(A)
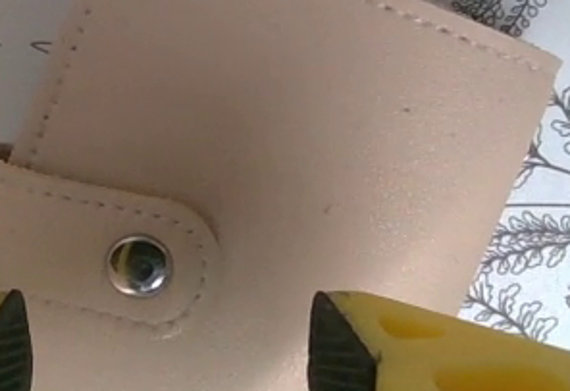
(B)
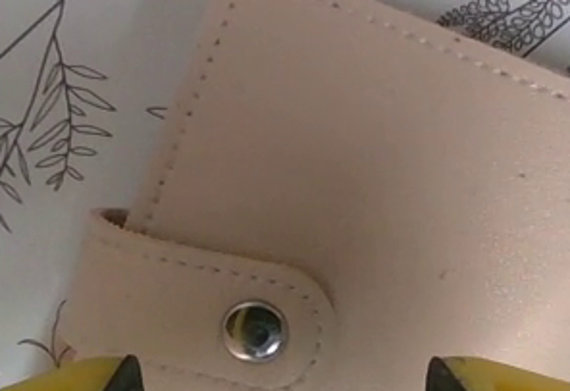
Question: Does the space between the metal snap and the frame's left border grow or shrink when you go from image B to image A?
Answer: shrink

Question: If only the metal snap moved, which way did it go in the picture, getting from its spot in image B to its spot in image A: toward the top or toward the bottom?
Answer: toward the top

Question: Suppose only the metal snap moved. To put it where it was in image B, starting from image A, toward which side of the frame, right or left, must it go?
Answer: right

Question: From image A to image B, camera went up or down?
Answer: up

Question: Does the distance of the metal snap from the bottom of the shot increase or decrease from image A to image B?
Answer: decrease

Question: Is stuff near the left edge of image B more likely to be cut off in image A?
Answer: yes

